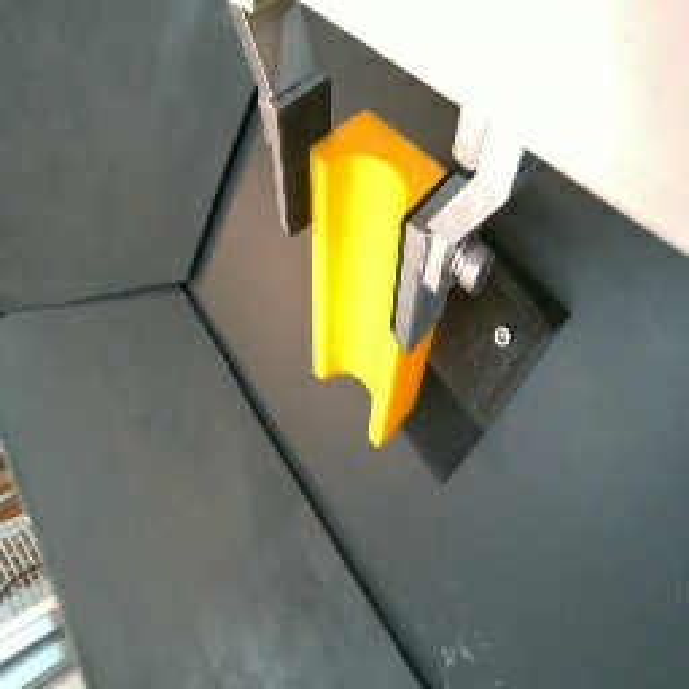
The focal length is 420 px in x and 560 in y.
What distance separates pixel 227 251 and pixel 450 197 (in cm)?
34.2

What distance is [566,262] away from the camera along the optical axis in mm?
251

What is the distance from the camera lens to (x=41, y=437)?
0.403 meters

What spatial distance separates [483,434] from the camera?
0.280 metres

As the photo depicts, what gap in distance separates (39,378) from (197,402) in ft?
0.562

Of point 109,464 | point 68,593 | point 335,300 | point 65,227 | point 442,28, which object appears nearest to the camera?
point 442,28

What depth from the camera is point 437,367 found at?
0.967 feet

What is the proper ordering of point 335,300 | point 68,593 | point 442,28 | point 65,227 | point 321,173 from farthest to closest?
point 65,227, point 68,593, point 335,300, point 321,173, point 442,28

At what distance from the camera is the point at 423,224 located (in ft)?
0.337

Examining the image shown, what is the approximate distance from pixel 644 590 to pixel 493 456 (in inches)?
3.84

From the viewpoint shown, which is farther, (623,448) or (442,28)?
(623,448)

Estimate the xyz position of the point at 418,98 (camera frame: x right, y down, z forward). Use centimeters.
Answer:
(5.8, -13.0, 29.4)

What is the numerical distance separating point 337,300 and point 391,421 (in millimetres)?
49

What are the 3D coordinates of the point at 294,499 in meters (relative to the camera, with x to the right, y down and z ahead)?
(-0.037, 0.103, 0.371)

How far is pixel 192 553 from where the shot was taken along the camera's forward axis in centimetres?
36.0

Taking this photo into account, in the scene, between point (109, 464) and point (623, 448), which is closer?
point (623, 448)

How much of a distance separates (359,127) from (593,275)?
0.175 metres

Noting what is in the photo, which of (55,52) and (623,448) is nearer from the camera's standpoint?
(623,448)

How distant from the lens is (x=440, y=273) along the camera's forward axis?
10.5 centimetres

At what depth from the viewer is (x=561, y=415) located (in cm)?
25.9

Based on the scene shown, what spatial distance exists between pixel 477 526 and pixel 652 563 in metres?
0.099

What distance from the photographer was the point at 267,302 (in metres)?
0.391

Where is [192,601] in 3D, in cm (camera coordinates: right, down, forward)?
(-12.0, 16.0, 34.7)
